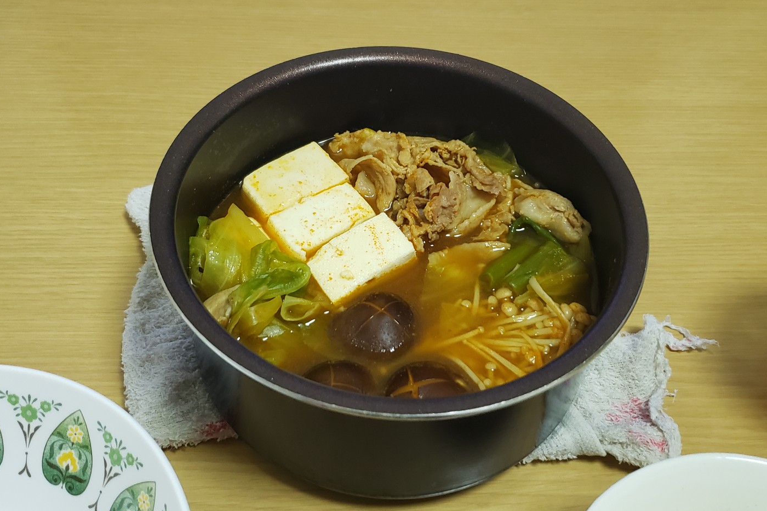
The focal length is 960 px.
Operator: does the tofu block at pixel (x=318, y=219) exceed 290 millimetres in distance from the camera
Reply YES or NO.
Robot: YES
Operator: does point (x=135, y=92) exceed 300 millimetres in distance from the camera
Reply YES or NO.
Robot: YES
Operator: does the shiitake mushroom at pixel (x=425, y=382) exceed 900 millimetres in distance from the camera
Reply YES or NO.
Robot: NO
Operator: does the folded kitchen cloth exceed 620 millimetres in distance from the camera
Reply YES or NO.
Robot: NO
Operator: does the white tofu cube at pixel (x=360, y=257) exceed 300 millimetres in distance from the camera
Reply YES or NO.
Robot: YES
Operator: does point (x=423, y=310) exceed 300 millimetres in distance from the camera
Reply YES or NO.
Robot: YES
Operator: Find the depth of point (x=52, y=184). No need to be exact.
Robot: 460 millimetres
